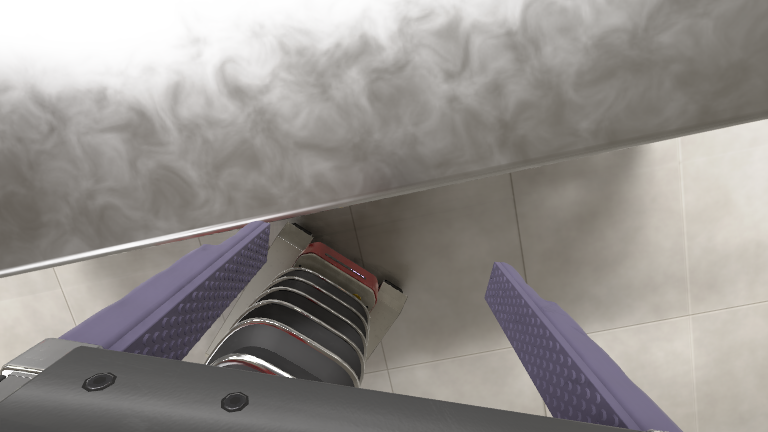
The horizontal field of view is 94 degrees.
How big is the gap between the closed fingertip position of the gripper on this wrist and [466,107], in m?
0.300

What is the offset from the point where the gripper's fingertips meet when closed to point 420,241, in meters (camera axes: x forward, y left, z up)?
(1.149, -0.141, -0.071)

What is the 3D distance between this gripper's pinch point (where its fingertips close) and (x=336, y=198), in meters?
0.267

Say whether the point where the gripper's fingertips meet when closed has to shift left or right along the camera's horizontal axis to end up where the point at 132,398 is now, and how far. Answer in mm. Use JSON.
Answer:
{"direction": "left", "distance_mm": 41}

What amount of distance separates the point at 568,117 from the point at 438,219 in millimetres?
910

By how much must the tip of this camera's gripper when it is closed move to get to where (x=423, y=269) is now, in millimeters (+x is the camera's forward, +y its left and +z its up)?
(1169, -154, -180)

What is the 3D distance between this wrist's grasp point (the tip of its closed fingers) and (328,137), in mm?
280

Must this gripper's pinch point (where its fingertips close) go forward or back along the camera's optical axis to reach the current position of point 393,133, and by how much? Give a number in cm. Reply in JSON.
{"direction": "forward", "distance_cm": 23.9}

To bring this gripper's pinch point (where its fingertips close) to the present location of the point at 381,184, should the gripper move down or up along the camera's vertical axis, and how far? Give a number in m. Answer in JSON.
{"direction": "up", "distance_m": 0.067}

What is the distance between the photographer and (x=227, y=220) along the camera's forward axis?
0.470 m

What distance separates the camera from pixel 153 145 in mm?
454

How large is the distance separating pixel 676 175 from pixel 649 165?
0.107 m

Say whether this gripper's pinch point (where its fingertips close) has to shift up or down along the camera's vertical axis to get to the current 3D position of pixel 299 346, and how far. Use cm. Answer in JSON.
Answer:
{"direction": "down", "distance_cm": 26.3}

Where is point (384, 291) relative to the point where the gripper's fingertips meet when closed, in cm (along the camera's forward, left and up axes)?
(105.0, -0.4, -24.0)

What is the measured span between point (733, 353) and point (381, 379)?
1403mm

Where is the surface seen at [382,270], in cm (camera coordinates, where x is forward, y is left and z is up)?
(137.9, 0.6, -21.1)

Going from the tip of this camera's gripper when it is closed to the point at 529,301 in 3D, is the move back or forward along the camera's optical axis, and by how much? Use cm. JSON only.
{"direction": "back", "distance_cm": 4.7}

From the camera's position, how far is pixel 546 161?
1.482 ft

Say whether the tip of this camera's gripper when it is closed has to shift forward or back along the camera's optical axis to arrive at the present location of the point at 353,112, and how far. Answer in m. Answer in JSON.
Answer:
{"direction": "forward", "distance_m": 0.235}

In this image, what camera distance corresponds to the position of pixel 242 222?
18.57 inches
